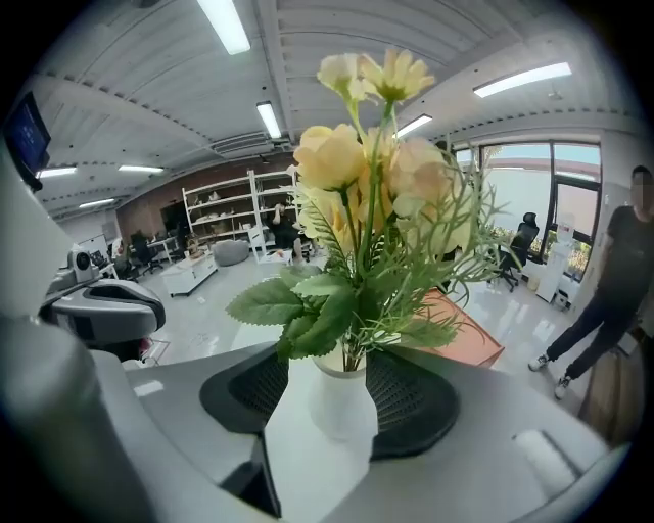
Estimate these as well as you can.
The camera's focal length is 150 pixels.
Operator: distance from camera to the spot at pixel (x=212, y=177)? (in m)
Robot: 3.30
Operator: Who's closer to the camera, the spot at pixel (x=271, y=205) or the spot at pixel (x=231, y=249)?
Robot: spot at pixel (x=231, y=249)
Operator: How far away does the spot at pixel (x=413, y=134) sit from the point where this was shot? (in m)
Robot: 2.83
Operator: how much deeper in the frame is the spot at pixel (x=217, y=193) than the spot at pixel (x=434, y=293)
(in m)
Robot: 3.02
